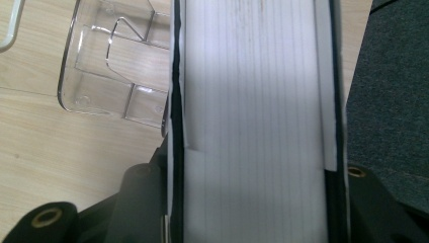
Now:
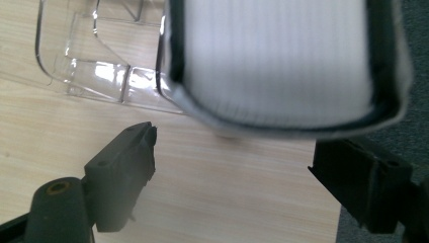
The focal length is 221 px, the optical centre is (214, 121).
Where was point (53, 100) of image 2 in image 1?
[60, 108]
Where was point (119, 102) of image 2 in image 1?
[123, 117]
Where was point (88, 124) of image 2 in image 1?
[94, 133]
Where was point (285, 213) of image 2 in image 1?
hidden
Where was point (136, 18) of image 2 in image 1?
[143, 39]
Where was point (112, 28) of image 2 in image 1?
[120, 44]
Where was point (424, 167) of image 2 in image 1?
[400, 173]
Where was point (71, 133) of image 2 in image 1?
[77, 140]
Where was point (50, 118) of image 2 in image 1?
[57, 125]
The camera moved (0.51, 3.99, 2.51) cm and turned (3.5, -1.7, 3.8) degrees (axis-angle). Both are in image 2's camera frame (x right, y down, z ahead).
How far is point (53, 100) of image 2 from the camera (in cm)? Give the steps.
Match in image 1: (60, 108)
Lens distortion: small
Corrected for the turn = (60, 108) rotated by (-3.5, 1.7, -3.8) degrees = (70, 131)
Disparity in y = 131 - 100 = 31 px
Pixels from centre = 131 - 121 = 10 px
Depth = (focal length * move down - pixels from centre * move ahead) / disparity = (221 * 3.99 - 10 * 2.51) / 31 = (881.79 - 25.1) / 31 = 856.69 / 31 = 27.6 cm
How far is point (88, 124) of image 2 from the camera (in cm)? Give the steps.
Match in image 1: (94, 133)
Lens distortion: small
Corrected for the turn = (94, 133) rotated by (-3.5, 1.7, -3.8) degrees = (103, 154)
Disparity in y = 154 - 124 = 30 px
Pixels from centre = 154 - 121 = 33 px
Depth = (focal length * move down - pixels from centre * move ahead) / disparity = (221 * 3.99 - 33 * 2.51) / 30 = (881.79 - 82.83) / 30 = 798.96 / 30 = 26.6 cm
